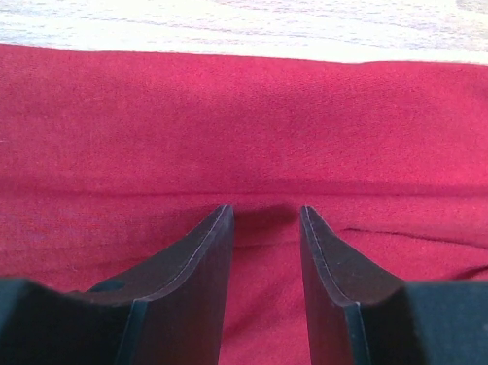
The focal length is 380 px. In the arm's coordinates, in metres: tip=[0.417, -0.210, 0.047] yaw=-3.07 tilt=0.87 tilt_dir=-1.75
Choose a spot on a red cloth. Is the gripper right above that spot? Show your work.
Red cloth: pixel (448, 169)
Going straight down, the gripper lands at: (254, 207)
Error right in the picture ≈ 0.096 m
Error up in the picture ≈ 0.015 m
Picture right, in the arm's axes = (cos(yaw), sin(yaw)) = (cos(-3.07), sin(-3.07)) = (-0.997, -0.072)
Picture up, in the arm's axes = (-sin(yaw), cos(yaw)) = (0.072, -0.997)
Move = error right · picture right + error up · picture up = 0.096 · (-0.997, -0.072) + 0.015 · (0.072, -0.997) = (-0.095, -0.022) m
New position = tip + move = (0.417, -0.210) + (-0.095, -0.022) = (0.322, -0.232) m
Length of the move = √((-0.095)² + (-0.022)²) = 0.098 m
Lined up (within 0.02 m)? 0.098 ≥ 0.02, so no
